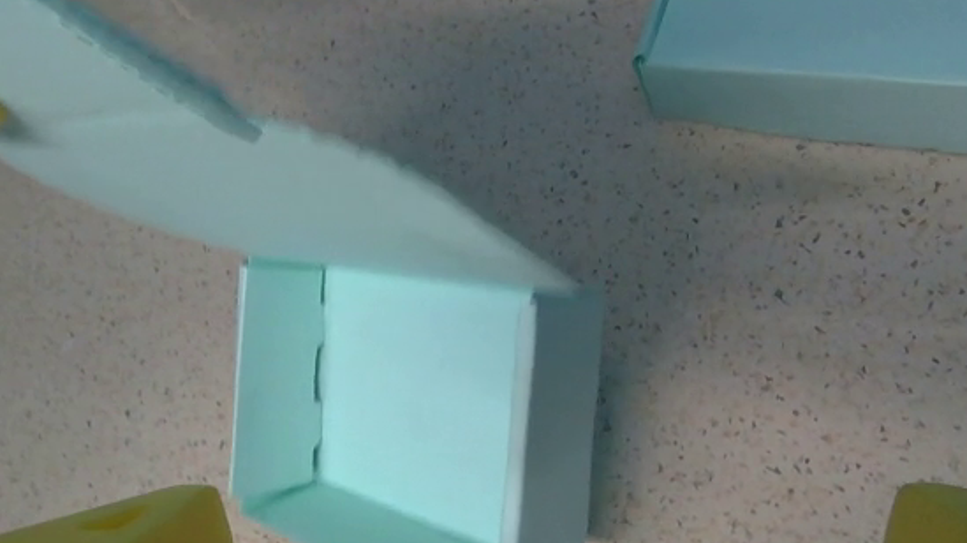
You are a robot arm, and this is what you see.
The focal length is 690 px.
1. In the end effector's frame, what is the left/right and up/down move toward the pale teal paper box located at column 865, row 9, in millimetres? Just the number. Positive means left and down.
-121, -43
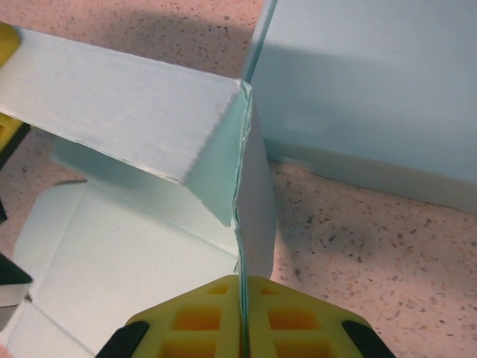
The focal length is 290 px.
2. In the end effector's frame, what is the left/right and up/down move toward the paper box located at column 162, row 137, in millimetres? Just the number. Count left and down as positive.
26, -44
